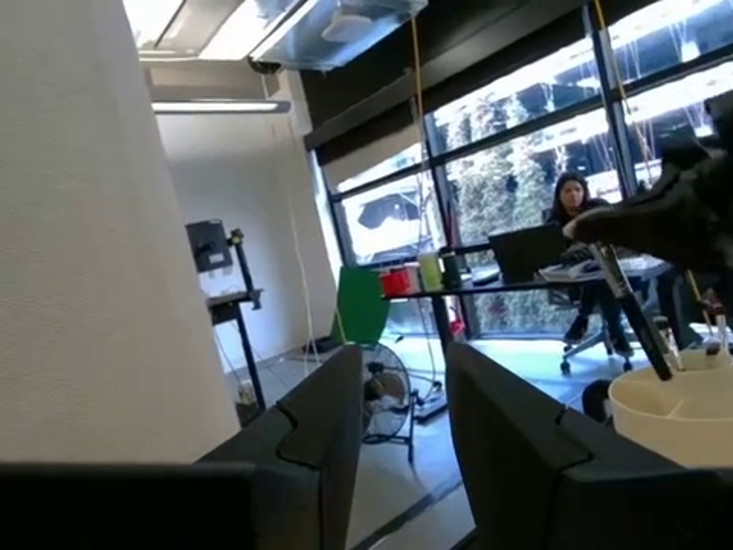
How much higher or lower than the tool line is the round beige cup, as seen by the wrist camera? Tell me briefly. The round beige cup is 8 in down.
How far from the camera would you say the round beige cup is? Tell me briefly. Close to 17 in.
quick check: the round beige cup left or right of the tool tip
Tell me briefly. That's right.
